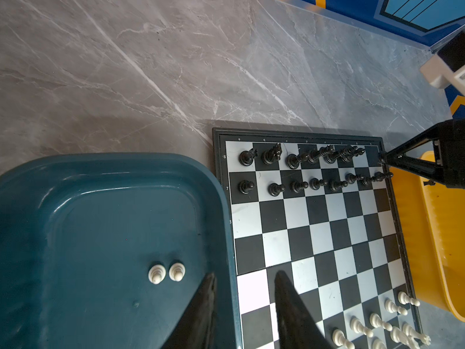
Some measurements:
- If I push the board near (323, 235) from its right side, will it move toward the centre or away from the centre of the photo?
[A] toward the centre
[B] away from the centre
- [A] toward the centre
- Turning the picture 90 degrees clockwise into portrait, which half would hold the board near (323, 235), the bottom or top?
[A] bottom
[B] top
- [A] bottom
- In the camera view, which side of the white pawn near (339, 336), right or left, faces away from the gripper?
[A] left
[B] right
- [B] right
